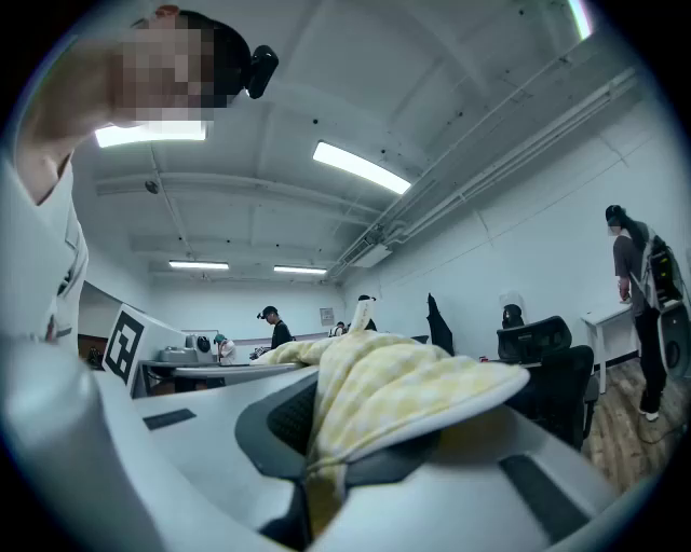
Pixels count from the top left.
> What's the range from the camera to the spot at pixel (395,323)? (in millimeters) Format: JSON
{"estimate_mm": 3340}
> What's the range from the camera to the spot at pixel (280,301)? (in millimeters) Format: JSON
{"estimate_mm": 4154}
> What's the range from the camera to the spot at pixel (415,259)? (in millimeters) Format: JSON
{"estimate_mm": 3004}
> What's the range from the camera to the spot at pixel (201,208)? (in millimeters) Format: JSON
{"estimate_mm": 2021}
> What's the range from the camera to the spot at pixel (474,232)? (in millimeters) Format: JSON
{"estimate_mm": 2017}
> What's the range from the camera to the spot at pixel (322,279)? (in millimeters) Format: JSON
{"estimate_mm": 4781}
